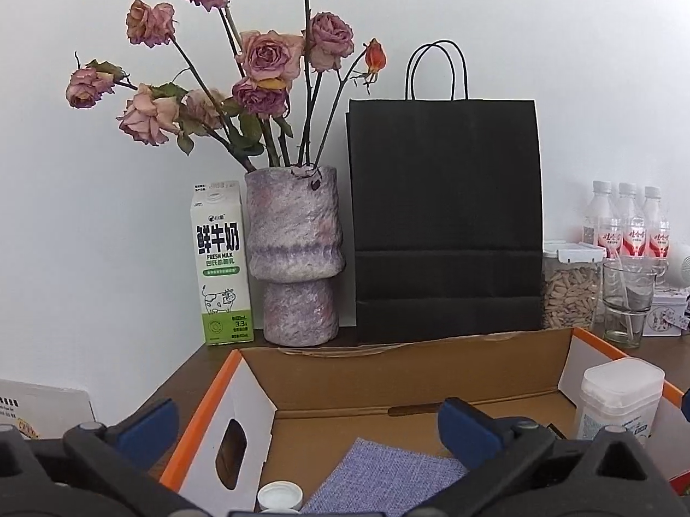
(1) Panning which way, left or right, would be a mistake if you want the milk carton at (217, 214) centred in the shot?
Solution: Right.
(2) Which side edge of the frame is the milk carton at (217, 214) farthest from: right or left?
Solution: Right.
